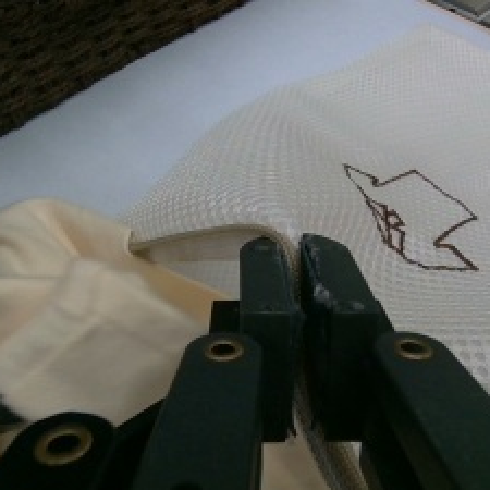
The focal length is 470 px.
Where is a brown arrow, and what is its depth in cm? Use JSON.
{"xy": [410, 214], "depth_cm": 26.0}
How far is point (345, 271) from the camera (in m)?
0.094
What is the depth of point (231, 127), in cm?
30.4
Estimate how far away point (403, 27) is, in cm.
36.9
